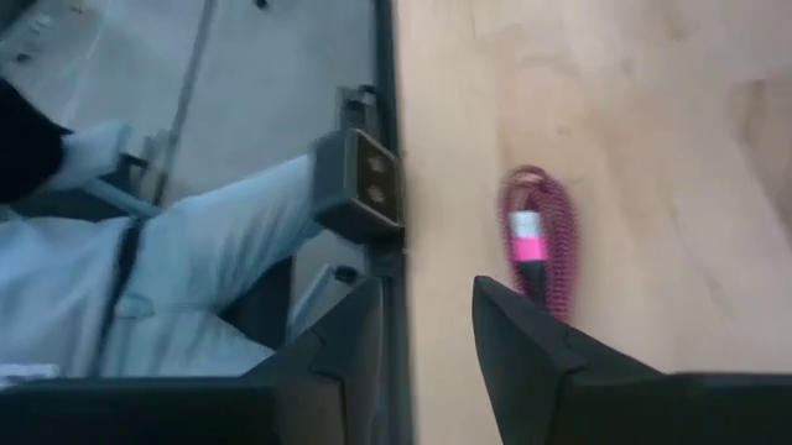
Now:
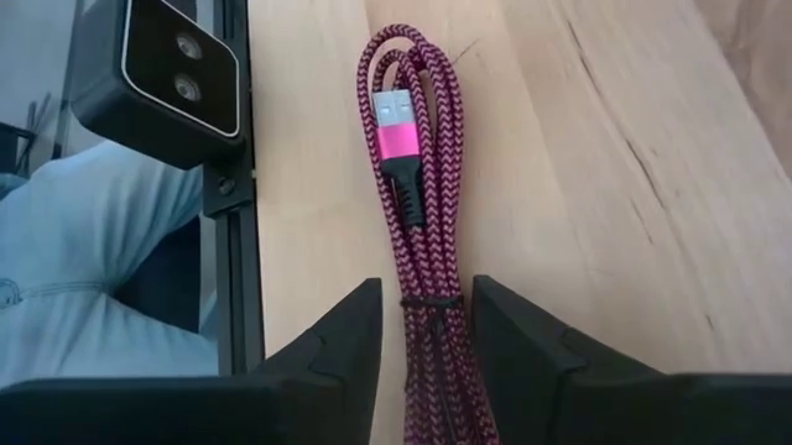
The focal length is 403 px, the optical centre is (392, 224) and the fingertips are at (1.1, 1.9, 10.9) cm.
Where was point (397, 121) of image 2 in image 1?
[529, 234]
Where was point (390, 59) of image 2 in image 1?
[522, 187]
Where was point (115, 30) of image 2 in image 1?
[347, 162]
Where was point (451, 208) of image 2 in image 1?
[565, 296]
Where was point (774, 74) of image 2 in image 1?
out of view
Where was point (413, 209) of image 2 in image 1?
[539, 297]
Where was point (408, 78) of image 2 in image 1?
[536, 202]
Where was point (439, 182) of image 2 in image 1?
[558, 276]
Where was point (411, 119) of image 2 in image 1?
[539, 233]
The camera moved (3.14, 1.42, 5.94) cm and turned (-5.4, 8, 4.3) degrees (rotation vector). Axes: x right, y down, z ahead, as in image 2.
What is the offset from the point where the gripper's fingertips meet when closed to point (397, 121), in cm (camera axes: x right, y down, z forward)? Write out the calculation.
Same point in image 1: (529, 234)
Lens distortion: small
Without the rotation = (529, 234) rotated by (5.4, -8, -4.3) degrees = (468, 188)
Parallax in x = 468 − 397 = 71 px
Pixels from centre = 468 − 392 = 76 px
Depth = (focal length × move right − pixels from centre × move ahead) ÷ parallax = (403 × 3.14 − 76 × 5.94) ÷ 71 = (1265.42 − 451.44) ÷ 71 = 813.98 ÷ 71 = 11.5 cm
Right of the camera = (x − centre x) × depth ÷ focal length = (397 − 392) × 11.5 ÷ 403 = 0.1 cm
Down from the camera = (y − centre y) × depth ÷ focal length = (121 − 224) × 11.5 ÷ 403 = -2.9 cm
From the fingertips = (right, down, depth) − fingertips = (0.1, -2.9, 11.5) − (1.1, 1.9, 10.9) = (-1.0, -4.8, 0.6) cm
Between the fingers? no
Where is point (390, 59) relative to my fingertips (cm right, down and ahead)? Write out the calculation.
Same point in image 1: (522, 187)
Lens distortion: small
Without the rotation = (522, 187) rotated by (5.4, -8, -4.3) degrees = (459, 143)
Parallax in y = 143 − 59 = 84 px
Pixels from centre = 143 − 224 = -81 px
Depth = (focal length × move down − pixels from centre × move ahead) ÷ parallax = (403 × 1.42 − (-81) × 5.94) ÷ 84 = (572.26 − (-481.14)) ÷ 84 = 1053.4 ÷ 84 = 12.5 cm
Right of the camera = (x − centre x) × depth ÷ focal length = (390 − 392) × 12.5 ÷ 403 = -0.1 cm
Down from the camera = (y − centre y) × depth ÷ focal length = (59 − 224) × 12.5 ÷ 403 = -5.1 cm
From the fingertips = (right, down, depth) − fingertips = (-0.1, -5.1, 12.5) − (1.1, 1.9, 10.9) = (-1.2, -7.0, 1.6) cm
Between the fingers? no
